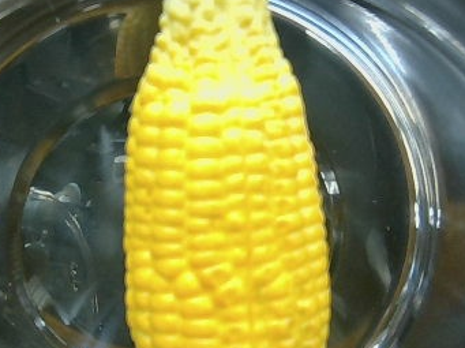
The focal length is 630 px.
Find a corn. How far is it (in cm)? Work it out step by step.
Pixel: (225, 238)
Opposite edges: (125, 219), (323, 215)
Size in pixels = √((323 − 125)² + (219 − 215)²) = 198 px
Actual size ≈ 4.1 cm
Distance from the camera = focal length × actual size / size in pixels = 630 × 4.1 / 198 = 13.0 cm
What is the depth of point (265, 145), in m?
0.123
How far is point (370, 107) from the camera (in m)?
0.227
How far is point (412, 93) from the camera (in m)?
0.203
